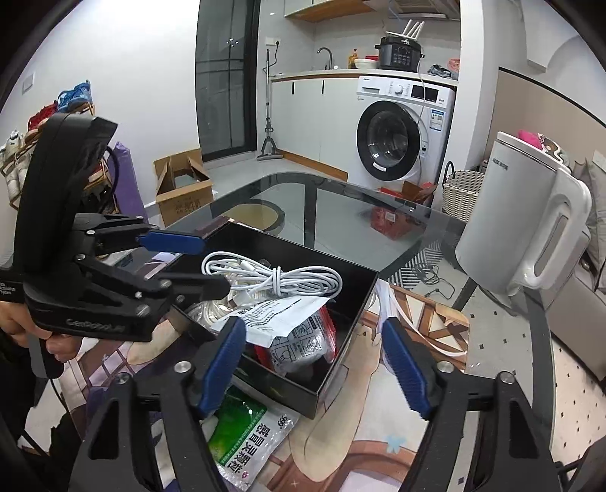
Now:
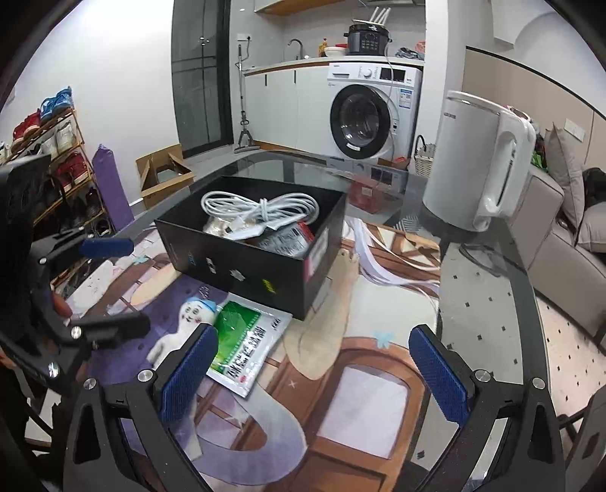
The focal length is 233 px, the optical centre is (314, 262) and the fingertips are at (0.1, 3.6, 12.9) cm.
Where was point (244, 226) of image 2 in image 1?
[251, 304]
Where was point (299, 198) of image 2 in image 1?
[319, 272]
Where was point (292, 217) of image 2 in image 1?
[309, 293]
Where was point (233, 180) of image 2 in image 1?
[243, 230]
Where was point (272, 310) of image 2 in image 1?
[279, 406]
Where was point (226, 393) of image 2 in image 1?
[227, 481]
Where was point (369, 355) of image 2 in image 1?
[376, 459]
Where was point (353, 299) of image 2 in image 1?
[369, 395]
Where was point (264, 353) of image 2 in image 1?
[267, 452]
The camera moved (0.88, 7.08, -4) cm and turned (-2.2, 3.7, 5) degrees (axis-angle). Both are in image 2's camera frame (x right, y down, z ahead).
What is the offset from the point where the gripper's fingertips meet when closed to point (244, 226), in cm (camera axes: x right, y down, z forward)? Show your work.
In image 1: (251, 304)
Lens distortion: small
With the camera's turn undone = (251, 304) rotated by (2.2, -3.7, -5) degrees = (239, 302)
Shift in y = 302 - 226 = 76 px
Pixels from centre = 302 - 262 = 40 px
Depth = (focal length * move down - pixels from centre * move ahead) / shift = (233 * 7.08 - 40 * (-4)) / 76 = (1649.64 - (-160)) / 76 = 1809.64 / 76 = 23.8 cm
Right of the camera ~ -7.4 cm
Down from the camera ~ -3.8 cm
Offset = (right, down, depth) - fingertips = (-7.4, -3.8, 23.8) - (0.1, 3.6, 12.9) = (-7.5, -7.4, 10.9) cm
Is that point where the fingertips would close? no
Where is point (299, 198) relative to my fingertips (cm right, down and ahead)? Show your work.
In image 1: (319, 272)
Lens distortion: small
With the camera's turn undone = (319, 272) rotated by (2.2, -3.7, -5) degrees = (304, 263)
Shift in y = 263 - 198 = 65 px
Pixels from centre = 263 - 262 = 1 px
Depth = (focal length * move down - pixels from centre * move ahead) / shift = (233 * 7.08 - 1 * (-4)) / 65 = (1649.64 - (-4)) / 65 = 1653.64 / 65 = 25.4 cm
Right of the camera ~ -1.7 cm
Down from the camera ~ -7.2 cm
Offset = (right, down, depth) - fingertips = (-1.7, -7.2, 25.4) - (0.1, 3.6, 12.9) = (-1.8, -10.8, 12.5) cm
Is that point where the fingertips would close? no
